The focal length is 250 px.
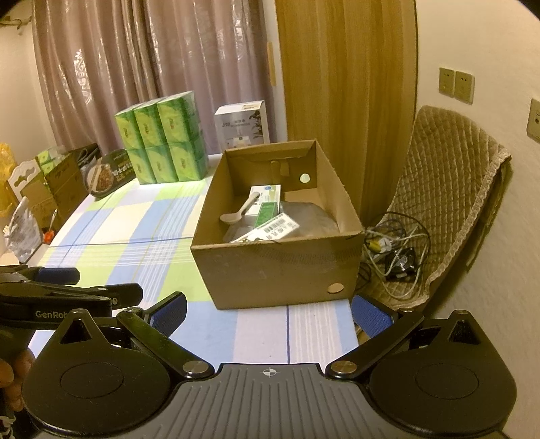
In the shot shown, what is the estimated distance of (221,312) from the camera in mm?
366

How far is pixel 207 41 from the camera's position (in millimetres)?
1185

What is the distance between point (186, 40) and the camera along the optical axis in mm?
1167

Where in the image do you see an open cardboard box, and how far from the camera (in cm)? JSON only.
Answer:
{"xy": [270, 267], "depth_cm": 31.3}

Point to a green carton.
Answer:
(268, 213)

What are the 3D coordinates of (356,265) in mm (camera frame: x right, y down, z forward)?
(117, 38, 315)

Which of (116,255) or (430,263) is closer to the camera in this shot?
(116,255)

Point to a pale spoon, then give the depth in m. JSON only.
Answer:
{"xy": [232, 217], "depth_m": 0.462}

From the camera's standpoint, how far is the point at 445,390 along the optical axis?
0.040m

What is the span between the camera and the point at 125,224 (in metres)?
0.590

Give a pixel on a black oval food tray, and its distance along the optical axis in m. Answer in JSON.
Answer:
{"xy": [108, 172], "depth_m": 0.725}

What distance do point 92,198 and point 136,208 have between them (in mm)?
287

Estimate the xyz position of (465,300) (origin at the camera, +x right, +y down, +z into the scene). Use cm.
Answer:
(61.2, 19.9, 58.7)

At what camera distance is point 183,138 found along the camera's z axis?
0.633m

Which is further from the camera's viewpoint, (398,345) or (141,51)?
(141,51)

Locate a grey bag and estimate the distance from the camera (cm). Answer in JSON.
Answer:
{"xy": [311, 220], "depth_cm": 41.9}

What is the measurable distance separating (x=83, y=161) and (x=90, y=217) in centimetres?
105.0

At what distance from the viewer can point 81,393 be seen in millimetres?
38

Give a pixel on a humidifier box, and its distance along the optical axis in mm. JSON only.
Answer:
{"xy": [243, 123], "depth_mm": 659}

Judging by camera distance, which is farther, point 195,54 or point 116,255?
point 195,54

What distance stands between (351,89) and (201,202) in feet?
2.006

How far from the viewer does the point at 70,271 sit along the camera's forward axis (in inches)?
8.16

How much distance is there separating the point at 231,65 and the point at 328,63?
2.948ft
